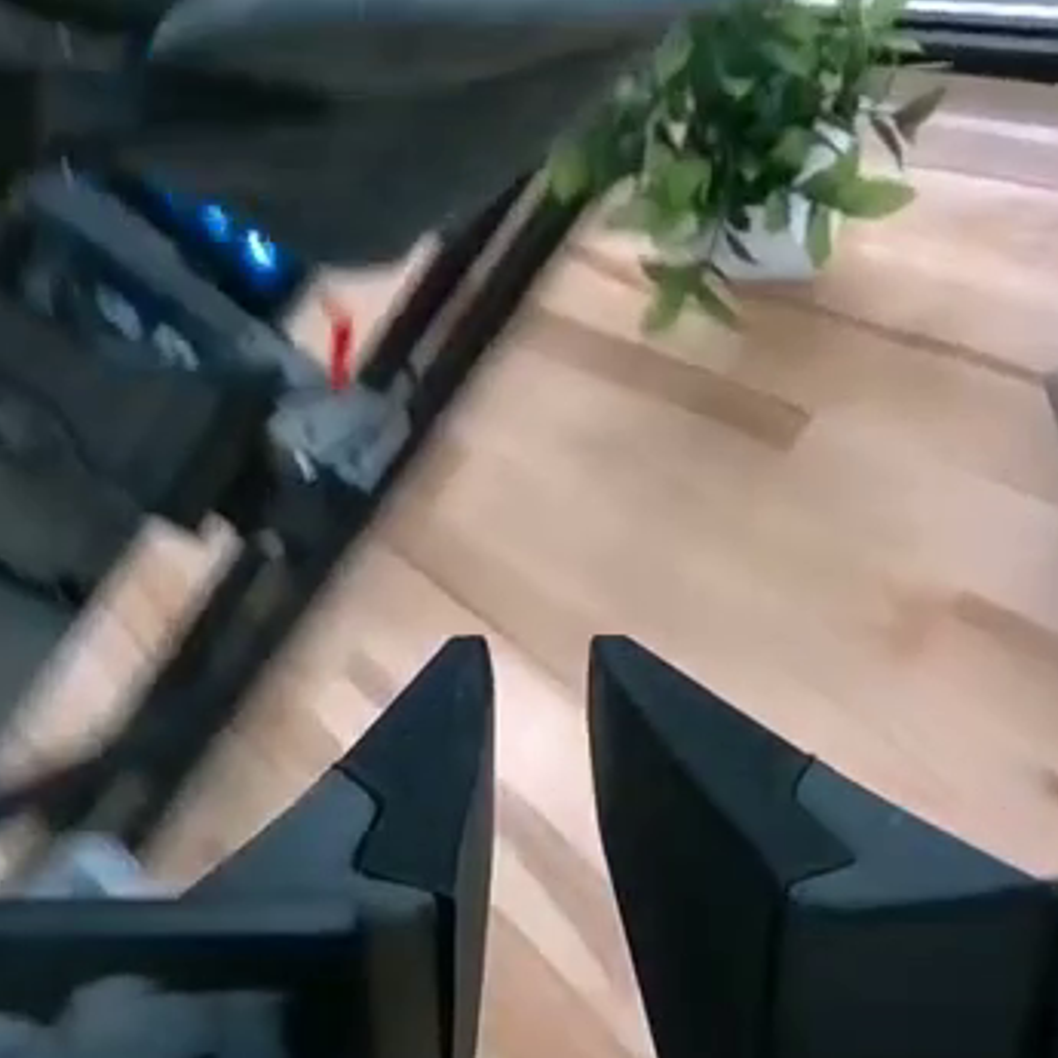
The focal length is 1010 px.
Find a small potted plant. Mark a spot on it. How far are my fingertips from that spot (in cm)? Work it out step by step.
Where the fingertips would meet: at (558, 694), depth ≈ 10.9 cm
Small potted plant: at (734, 124), depth ≈ 40.5 cm
Forward = object depth − fingertip depth = 40.5 − 10.9 = 29.6 cm
Right of the fingertips ≈ 10.0 cm
Down from the fingertips ≈ -18.1 cm
Straight-line distance = √(forward² + right² + down²) = √(29.6² + 10.0² + (-18.1)²) = 36.1 cm
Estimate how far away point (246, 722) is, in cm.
58.3
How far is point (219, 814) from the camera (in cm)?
56.5
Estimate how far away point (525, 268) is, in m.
0.592
